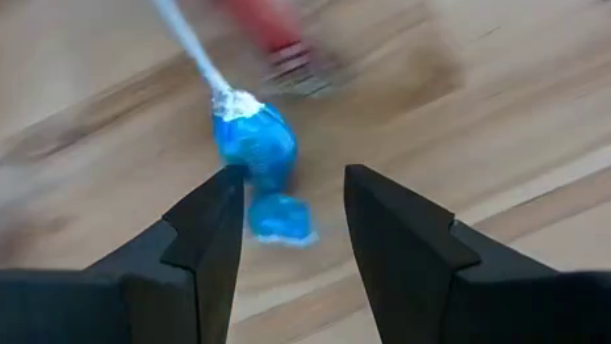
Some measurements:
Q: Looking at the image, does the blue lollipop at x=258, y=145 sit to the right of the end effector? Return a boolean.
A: false
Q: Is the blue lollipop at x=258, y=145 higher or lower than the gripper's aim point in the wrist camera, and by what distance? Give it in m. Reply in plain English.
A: To bring the jaws onto the blue lollipop at x=258, y=145 vertically in the wrist view, the gripper should travel 0.009 meters up.
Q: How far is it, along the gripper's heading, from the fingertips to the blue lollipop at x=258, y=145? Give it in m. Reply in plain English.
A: Measured along the approach axis, the fingertips are short of the blue lollipop at x=258, y=145 by 0.005 meters.
